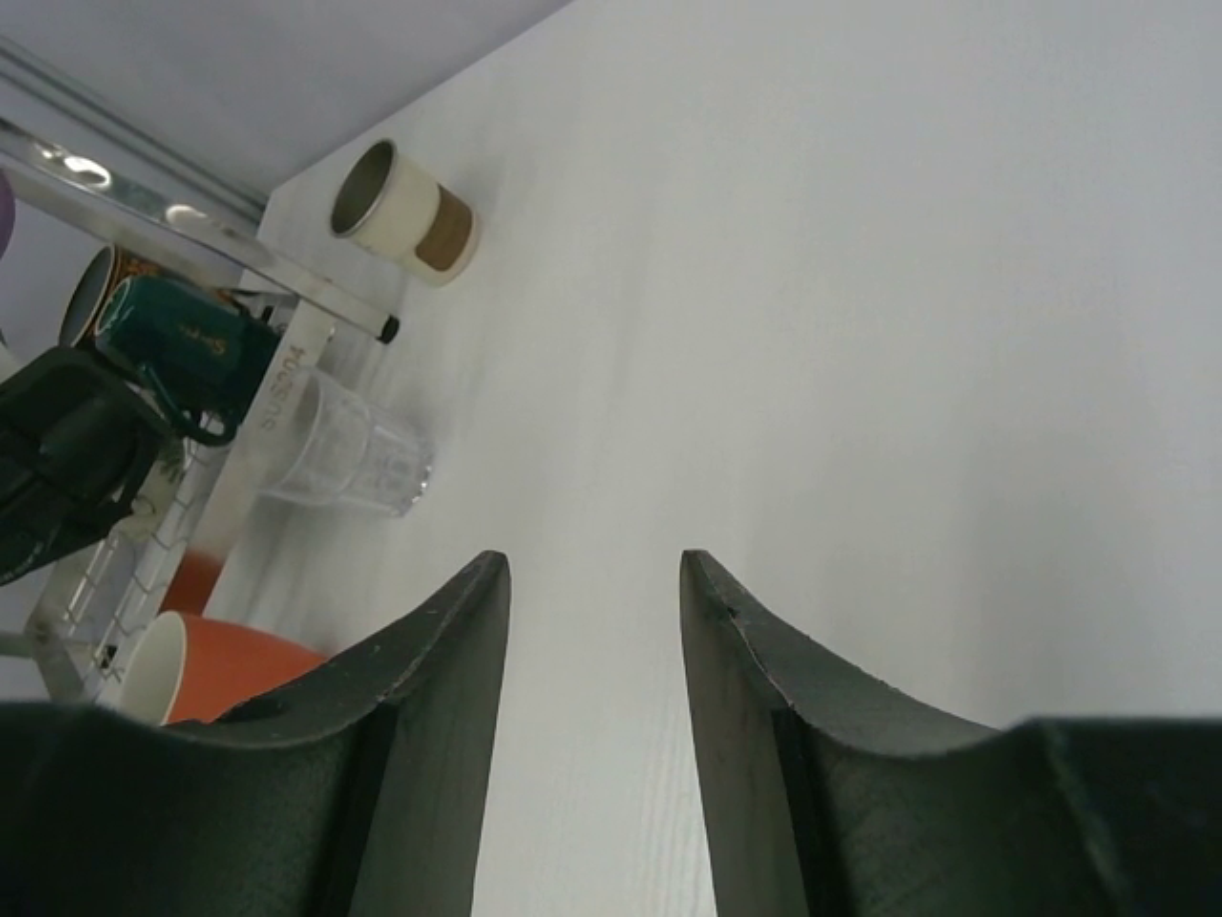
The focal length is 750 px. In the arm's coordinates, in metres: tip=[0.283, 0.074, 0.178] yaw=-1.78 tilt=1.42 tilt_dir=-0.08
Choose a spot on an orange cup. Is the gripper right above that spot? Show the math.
Orange cup: pixel (193, 667)
Spot straight below the gripper: (889, 698)
Offset right in the image ≈ -0.339 m
Offset up in the image ≈ 0.041 m
Image right, in the arm's axes = (cos(yaw), sin(yaw)) = (cos(-1.78), sin(-1.78)) = (-0.208, -0.978)
Image up, in the arm's axes = (-sin(yaw), cos(yaw)) = (0.978, -0.208)
Move = offset right × image right + offset up × image up = -0.339 × (-0.208, -0.978) + 0.041 × (0.978, -0.208) = (0.111, 0.323) m
Goal = tip + move = (0.283, 0.074) + (0.111, 0.323) = (0.394, 0.397) m
Length of the move = √(0.111² + 0.323²) = 0.342 m
Lined up (within 0.02 m)? 0.342 ≥ 0.02, so no
